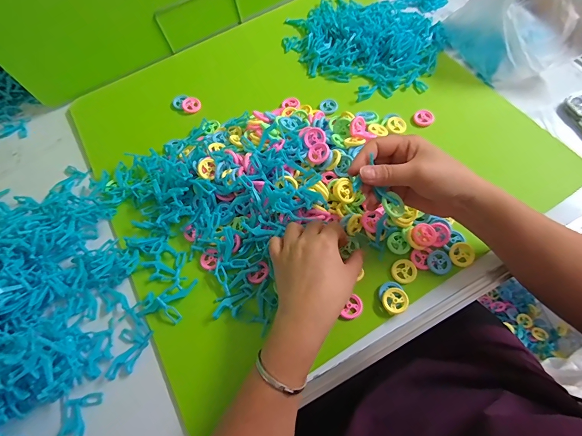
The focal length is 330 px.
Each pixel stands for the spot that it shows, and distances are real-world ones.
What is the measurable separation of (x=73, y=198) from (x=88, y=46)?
328 mm

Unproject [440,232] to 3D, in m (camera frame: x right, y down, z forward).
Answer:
(0.187, 0.018, 0.403)

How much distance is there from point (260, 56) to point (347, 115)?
0.25 metres

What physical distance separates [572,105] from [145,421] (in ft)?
2.30

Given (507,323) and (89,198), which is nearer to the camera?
(89,198)

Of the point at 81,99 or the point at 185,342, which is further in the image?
the point at 81,99

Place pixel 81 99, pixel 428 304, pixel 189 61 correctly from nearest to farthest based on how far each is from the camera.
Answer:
pixel 428 304 < pixel 81 99 < pixel 189 61

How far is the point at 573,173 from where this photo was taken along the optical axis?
1.473 ft

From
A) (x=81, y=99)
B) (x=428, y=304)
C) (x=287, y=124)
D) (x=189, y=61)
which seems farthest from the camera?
(x=189, y=61)

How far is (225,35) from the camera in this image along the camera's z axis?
64.1 centimetres

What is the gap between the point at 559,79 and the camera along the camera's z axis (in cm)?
49.0

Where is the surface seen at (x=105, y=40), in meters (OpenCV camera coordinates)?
(-0.351, -0.337, 0.658)

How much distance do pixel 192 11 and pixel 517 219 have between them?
597 millimetres

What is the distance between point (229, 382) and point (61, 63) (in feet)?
2.02

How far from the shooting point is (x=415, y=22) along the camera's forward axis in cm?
56.6

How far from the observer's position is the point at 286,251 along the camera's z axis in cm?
36.7

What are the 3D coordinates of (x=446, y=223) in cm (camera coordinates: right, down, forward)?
(19.5, 0.7, 40.4)

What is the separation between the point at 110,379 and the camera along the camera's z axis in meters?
0.39

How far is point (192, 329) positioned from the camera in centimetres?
40.8

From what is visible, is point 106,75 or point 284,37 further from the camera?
point 106,75

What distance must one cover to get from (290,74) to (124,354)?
495 mm

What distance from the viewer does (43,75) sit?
58.8cm

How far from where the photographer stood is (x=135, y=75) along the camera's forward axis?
2.064 feet
